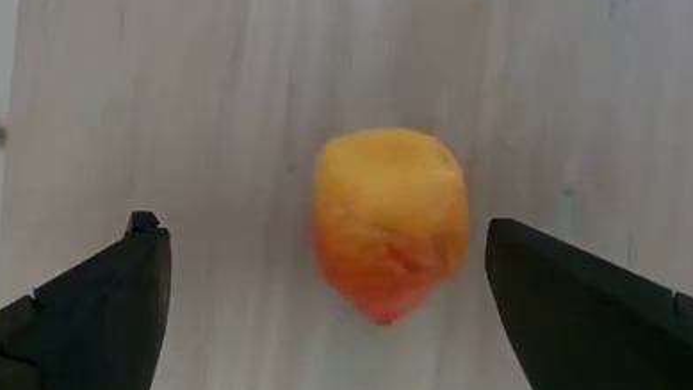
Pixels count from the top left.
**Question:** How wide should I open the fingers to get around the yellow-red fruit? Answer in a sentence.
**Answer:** It measures about 24 mm.

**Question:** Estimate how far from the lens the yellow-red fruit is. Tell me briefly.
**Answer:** 88 mm, roughly.

